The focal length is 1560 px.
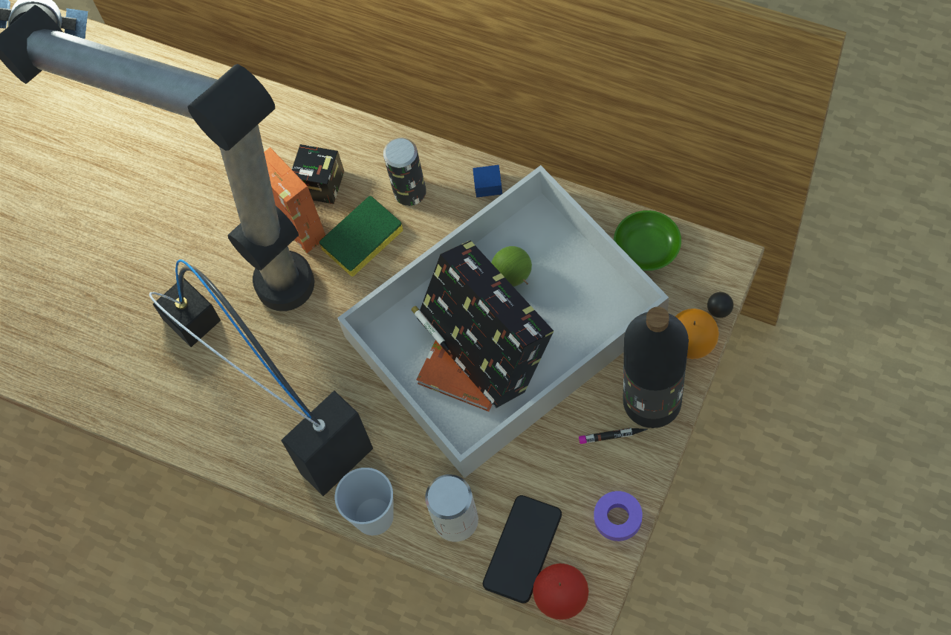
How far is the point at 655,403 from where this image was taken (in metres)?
2.238

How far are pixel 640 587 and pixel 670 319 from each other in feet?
3.842

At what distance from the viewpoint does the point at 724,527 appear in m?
3.179

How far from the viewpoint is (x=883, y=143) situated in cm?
350.5

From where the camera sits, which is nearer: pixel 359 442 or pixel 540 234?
pixel 359 442

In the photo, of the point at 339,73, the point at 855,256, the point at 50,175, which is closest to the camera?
the point at 50,175

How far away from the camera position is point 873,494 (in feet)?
10.440

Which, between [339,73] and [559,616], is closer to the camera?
[559,616]

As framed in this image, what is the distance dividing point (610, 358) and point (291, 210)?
0.533 m

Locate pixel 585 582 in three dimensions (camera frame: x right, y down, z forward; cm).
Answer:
(15.5, 37.2, 219.6)

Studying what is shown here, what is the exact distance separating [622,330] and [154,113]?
89.6 centimetres

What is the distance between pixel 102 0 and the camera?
3291 mm

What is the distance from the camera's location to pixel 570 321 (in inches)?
94.90

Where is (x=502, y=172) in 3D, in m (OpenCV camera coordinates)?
(0.044, -0.235, 2.530)

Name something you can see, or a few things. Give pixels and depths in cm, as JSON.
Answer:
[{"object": "box", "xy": [485, 323], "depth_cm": 227.3}]

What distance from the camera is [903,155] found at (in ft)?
11.445

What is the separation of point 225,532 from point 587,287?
3.903 feet

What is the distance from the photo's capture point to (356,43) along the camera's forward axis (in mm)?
3001
